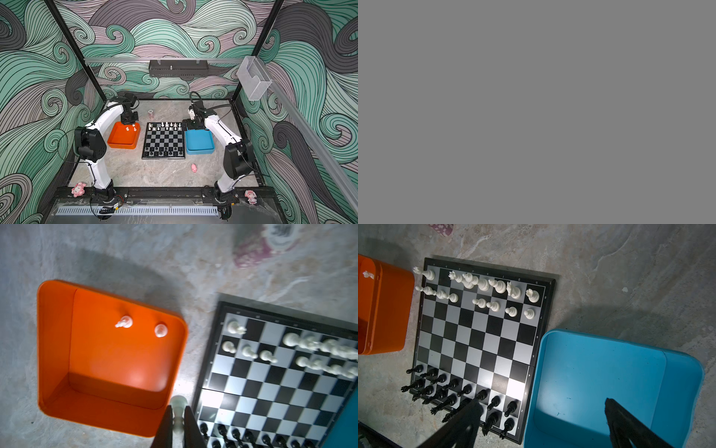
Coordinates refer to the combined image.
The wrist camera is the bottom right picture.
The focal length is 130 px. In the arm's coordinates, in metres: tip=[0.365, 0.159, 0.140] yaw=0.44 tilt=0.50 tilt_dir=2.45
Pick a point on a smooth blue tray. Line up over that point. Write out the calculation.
Smooth blue tray: pixel (599, 363)
Going straight down, the gripper lands at: (557, 363)
Error right in the image ≈ 0.069 m
Error up in the image ≈ 0.003 m
Image right, in the arm's axes = (cos(yaw), sin(yaw)) = (cos(0.44), sin(0.44)) = (0.905, 0.426)
Image up, in the arm's axes = (-sin(yaw), cos(yaw)) = (-0.426, 0.905)
Move = error right × image right + error up × image up = 0.069 × (0.905, 0.426) + 0.003 × (-0.426, 0.905) = (0.061, 0.032) m
New position = tip + move = (0.365, 0.159) + (0.061, 0.032) = (0.426, 0.191) m
Distance to move = √(0.061² + 0.032²) = 0.069 m
Already lined up (within 0.02 m)? 0.069 ≥ 0.02, so no
